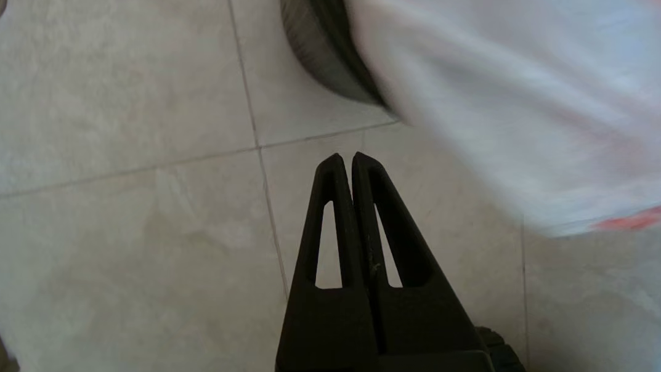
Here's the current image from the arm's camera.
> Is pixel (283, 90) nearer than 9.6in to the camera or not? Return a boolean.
False
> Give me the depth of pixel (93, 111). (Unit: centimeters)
Approximately 38.4cm.
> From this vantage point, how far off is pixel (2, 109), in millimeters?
Approximately 367mm.
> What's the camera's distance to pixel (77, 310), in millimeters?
Approximately 419mm.
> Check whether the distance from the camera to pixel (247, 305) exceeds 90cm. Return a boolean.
False
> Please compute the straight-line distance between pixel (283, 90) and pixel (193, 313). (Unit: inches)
Approximately 10.6in.
